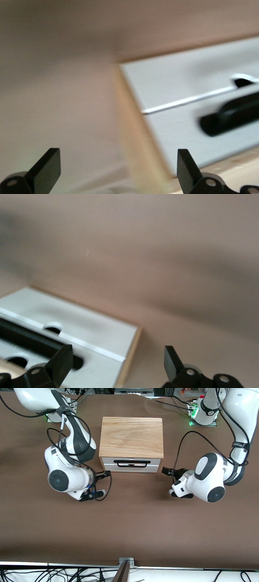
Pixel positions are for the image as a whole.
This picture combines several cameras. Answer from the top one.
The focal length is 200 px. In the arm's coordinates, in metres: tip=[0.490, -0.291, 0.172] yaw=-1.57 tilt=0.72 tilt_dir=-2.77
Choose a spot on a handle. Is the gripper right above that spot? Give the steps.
Handle: at (248, 111)
Going straight down, the gripper lands at: (86, 41)
Gap right in the image ~ 0.163 m
Gap up in the image ~ -0.036 m
Image right, in the arm's axes = (cos(yaw), sin(yaw)) = (cos(-1.57), sin(-1.57)) = (0.001, -1.000)
Image up, in the arm's axes = (-sin(yaw), cos(yaw)) = (1.000, 0.001)
Move = gap right * image right + gap up * image up = 0.163 * (0.001, -1.000) + (-0.036) * (1.000, 0.001) = (-0.036, -0.163) m
New position = tip + move = (0.490, -0.291) + (-0.036, -0.163) = (0.454, -0.454) m
Distance to move = sqrt((-0.036)**2 + (-0.163)**2) = 0.167 m
Lined up (within 0.02 m)? 0.167 >= 0.02, so no
